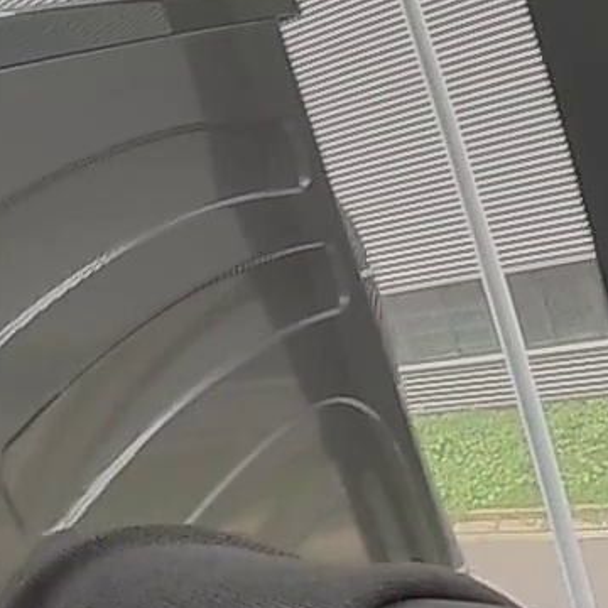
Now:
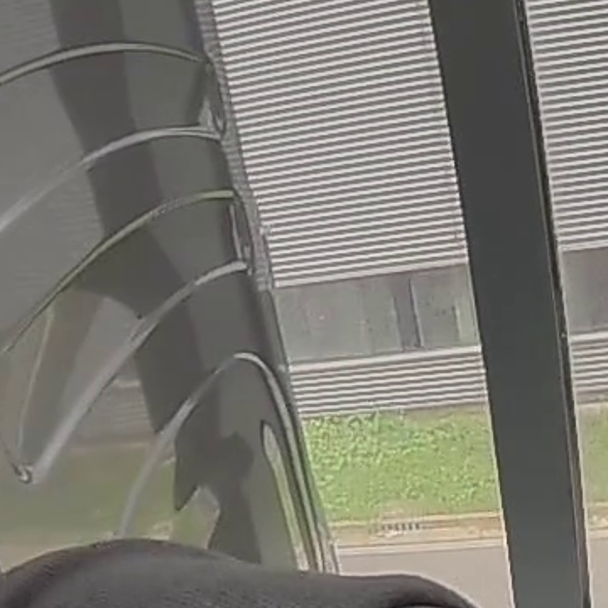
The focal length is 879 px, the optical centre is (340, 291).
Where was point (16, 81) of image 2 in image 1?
[26, 200]
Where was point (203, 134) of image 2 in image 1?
[274, 195]
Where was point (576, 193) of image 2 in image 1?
out of view
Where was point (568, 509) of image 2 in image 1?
out of view
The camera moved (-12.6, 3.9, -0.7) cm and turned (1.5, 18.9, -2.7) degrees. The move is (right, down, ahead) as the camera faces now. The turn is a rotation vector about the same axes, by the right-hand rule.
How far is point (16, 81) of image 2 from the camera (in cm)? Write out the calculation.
In image 1: (26, 200)
Lens distortion: too large to triangulate
Estimated depth ≈ 31.8 cm
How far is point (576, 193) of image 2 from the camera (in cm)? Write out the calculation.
In image 1: out of view, so can't triangulate
Estimated depth ≈ 78.8 cm
